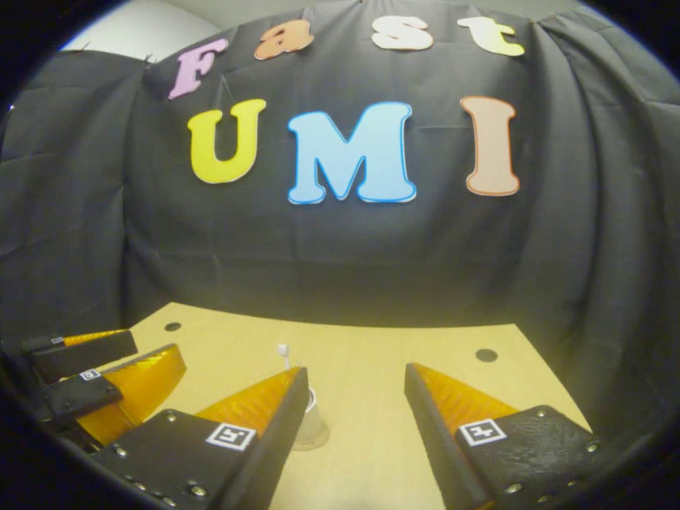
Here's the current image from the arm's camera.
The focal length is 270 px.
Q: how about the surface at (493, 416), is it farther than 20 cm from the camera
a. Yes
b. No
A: b
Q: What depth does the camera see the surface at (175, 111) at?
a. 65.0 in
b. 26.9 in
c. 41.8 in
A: b
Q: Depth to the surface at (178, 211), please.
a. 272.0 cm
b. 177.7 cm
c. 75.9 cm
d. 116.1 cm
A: c
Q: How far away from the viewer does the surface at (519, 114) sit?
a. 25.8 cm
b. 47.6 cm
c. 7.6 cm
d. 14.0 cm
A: b
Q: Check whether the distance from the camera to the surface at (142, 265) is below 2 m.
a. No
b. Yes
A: b
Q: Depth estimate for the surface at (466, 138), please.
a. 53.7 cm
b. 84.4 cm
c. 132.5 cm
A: a
